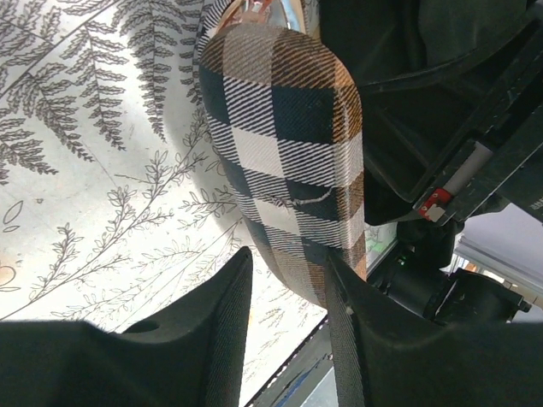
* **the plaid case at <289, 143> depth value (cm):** 12
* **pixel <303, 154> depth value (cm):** 12
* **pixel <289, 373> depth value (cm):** 38
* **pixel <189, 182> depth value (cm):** 18
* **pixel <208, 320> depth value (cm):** 8
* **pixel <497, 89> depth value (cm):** 14
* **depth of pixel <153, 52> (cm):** 14
